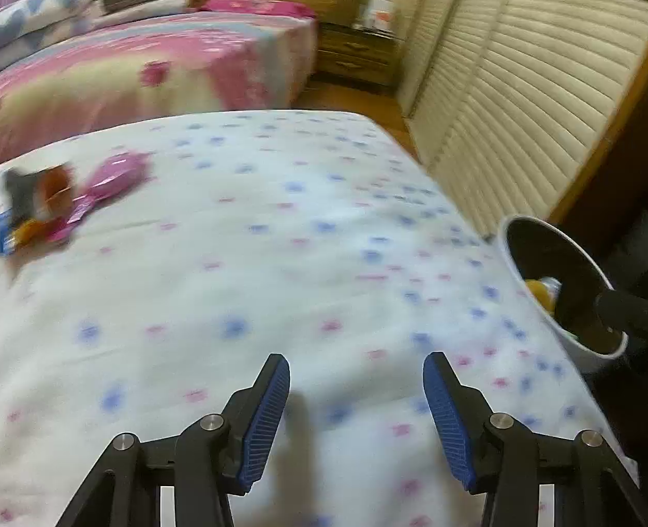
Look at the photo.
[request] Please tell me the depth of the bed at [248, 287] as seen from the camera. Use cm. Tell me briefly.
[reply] The camera sees the bed at [248, 287] at a depth of 17 centimetres.
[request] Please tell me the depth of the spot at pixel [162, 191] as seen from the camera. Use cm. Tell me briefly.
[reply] The camera sees the spot at pixel [162, 191] at a depth of 22 centimetres.
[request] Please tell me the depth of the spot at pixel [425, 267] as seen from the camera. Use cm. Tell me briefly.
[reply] The camera sees the spot at pixel [425, 267] at a depth of 21 centimetres.
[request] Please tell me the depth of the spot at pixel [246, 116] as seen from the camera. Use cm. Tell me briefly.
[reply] The camera sees the spot at pixel [246, 116] at a depth of 32 centimetres.
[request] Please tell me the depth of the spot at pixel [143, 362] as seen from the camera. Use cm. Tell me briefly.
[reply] The camera sees the spot at pixel [143, 362] at a depth of 13 centimetres.
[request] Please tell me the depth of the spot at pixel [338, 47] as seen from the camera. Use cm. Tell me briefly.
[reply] The camera sees the spot at pixel [338, 47] at a depth of 151 centimetres.
